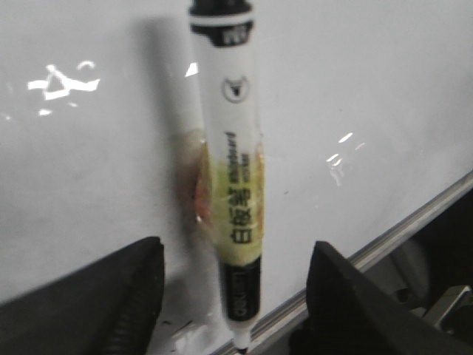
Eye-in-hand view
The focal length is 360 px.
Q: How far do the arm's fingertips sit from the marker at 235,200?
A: 2.8cm.
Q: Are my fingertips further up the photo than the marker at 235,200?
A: No.
